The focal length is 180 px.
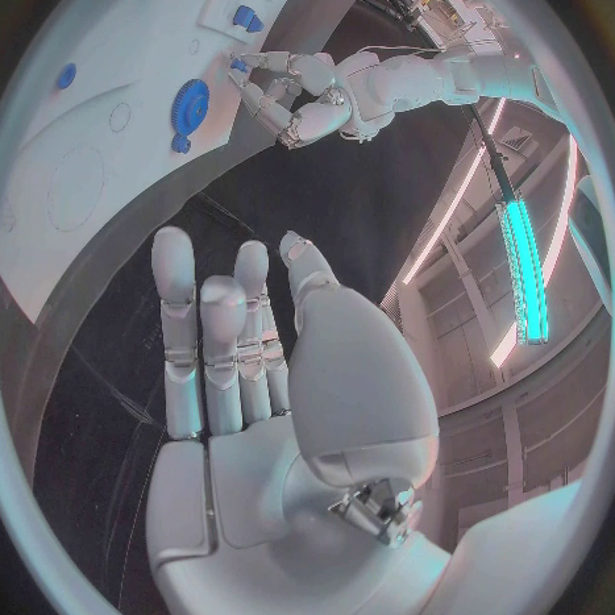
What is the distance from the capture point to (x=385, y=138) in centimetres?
69.0

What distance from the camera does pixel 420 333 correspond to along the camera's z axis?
2082 mm

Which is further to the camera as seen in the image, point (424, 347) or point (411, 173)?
point (424, 347)

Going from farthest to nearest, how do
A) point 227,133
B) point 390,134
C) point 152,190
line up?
1. point 390,134
2. point 227,133
3. point 152,190

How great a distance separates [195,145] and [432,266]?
3547 millimetres

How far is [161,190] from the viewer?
17.6 centimetres

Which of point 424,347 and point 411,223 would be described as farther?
point 424,347

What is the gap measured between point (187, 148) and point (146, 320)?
0.62 meters

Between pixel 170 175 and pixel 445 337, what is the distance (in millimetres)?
3236

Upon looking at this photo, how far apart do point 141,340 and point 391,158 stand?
4.246 ft

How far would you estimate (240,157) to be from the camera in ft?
1.28

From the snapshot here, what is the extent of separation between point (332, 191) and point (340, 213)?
0.11 metres

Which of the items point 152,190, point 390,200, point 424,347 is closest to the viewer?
point 152,190

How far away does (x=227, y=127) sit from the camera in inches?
9.76

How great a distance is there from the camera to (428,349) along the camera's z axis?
208.0 cm

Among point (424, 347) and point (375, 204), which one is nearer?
point (375, 204)

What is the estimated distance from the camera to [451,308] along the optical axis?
2285 mm

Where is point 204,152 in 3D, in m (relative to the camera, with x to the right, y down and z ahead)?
(-0.176, -0.218, 0.231)

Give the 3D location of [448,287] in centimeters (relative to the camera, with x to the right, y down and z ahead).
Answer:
(231.5, -26.1, 238.1)

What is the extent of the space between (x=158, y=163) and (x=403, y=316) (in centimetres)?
220.7

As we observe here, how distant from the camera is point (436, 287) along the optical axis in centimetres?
265.7

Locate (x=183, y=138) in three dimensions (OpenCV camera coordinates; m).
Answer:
(-0.155, -0.172, 0.151)

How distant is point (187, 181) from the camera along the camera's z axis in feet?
0.76
